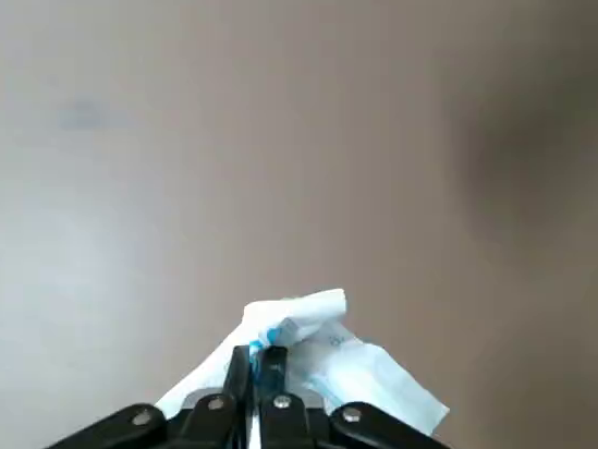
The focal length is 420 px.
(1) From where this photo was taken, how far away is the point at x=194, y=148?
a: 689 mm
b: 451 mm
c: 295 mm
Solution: c
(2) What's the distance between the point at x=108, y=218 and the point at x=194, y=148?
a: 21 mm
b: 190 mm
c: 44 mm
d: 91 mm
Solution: d
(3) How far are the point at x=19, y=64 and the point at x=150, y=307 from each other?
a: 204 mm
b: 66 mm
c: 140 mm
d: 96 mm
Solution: a
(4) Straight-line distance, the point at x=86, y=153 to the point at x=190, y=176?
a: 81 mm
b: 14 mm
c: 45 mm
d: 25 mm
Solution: a
